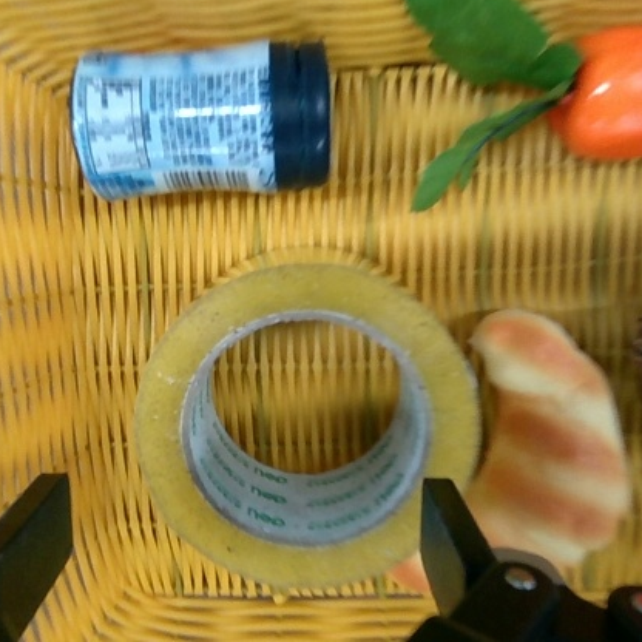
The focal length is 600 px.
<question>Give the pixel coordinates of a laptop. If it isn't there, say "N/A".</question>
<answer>N/A</answer>
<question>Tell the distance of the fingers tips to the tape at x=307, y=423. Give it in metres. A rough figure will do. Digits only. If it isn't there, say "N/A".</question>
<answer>0.09</answer>
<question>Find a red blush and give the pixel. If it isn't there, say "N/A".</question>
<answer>N/A</answer>
